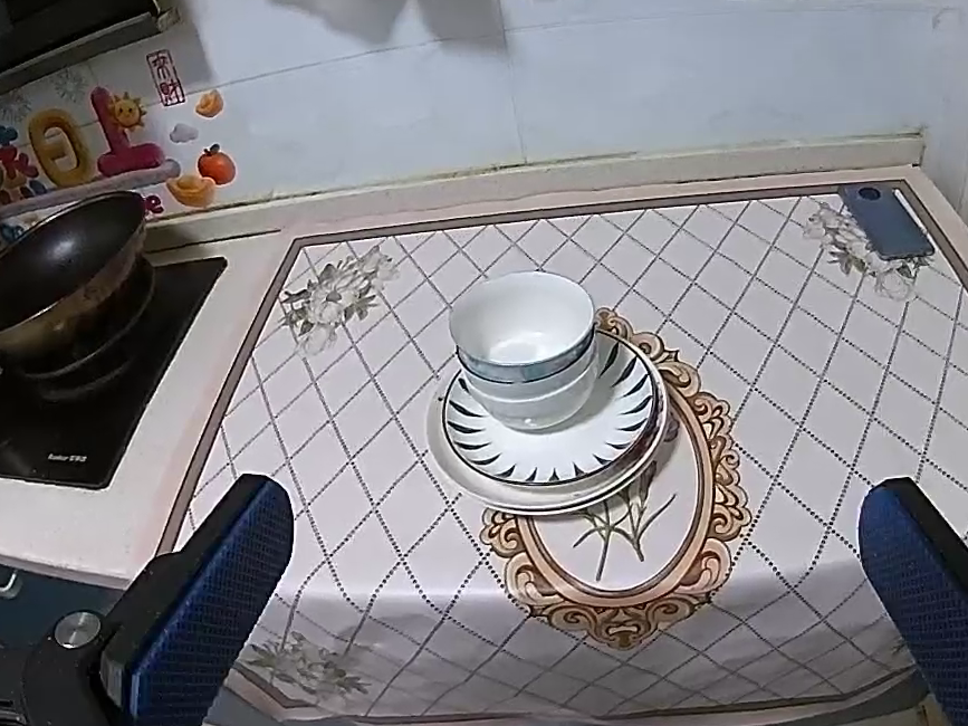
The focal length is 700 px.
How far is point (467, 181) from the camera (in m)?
0.910
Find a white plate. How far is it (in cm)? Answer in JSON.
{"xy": [600, 435], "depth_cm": 56.9}
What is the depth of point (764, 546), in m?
0.489
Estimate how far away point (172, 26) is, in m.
0.757
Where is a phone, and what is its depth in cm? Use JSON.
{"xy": [885, 218], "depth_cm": 79.6}
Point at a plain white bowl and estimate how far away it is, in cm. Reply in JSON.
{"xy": [525, 324], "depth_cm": 58.4}
